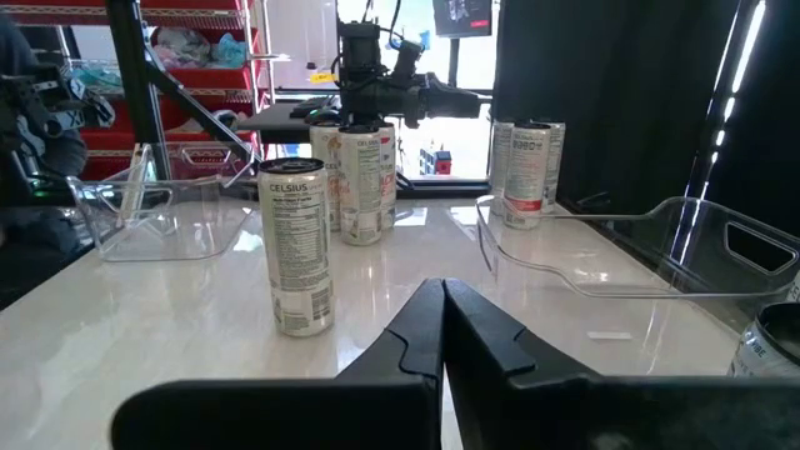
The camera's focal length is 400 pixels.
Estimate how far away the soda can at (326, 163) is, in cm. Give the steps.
Real span ≈ 15.3 cm
Edge pixels: (323, 121), (332, 230)
Apparent span = √((332 − 323)² + (230 − 121)²) = 109 px
Depth = focal length × real span ÷ apparent span = 400 × 15.3 ÷ 109 = 56.1 cm
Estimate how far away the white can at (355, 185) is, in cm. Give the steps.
Real span ≈ 5.2 cm
Edge pixels: (340, 185), (379, 185)
Apparent span = 379 − 340 = 39 px
Depth = focal length × real span ÷ apparent span = 400 × 5.2 ÷ 39 = 53.3 cm
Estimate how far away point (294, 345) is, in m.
0.358
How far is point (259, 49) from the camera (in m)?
2.471
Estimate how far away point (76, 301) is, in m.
0.407
